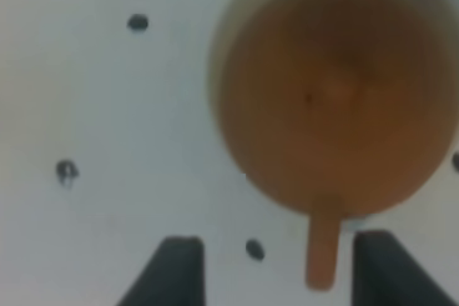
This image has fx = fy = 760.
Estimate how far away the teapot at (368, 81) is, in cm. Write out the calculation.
Real size ≈ 8.5 cm
Opposite edges: (255, 183), (433, 25)
Size in the image = √((433 − 255)² + (183 − 25)²) = 238 px
Distance from the camera = focal length × real size ÷ size in the image = 760 × 8.5 ÷ 238 = 27.1 cm
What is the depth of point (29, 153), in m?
0.332
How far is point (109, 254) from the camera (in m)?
0.326
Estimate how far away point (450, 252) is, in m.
0.312
